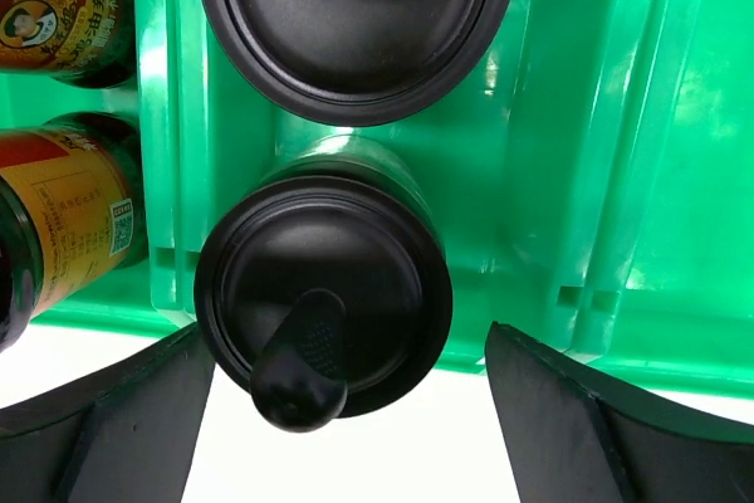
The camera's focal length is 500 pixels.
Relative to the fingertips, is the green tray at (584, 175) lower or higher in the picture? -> higher
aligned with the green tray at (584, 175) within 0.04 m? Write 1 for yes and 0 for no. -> 0
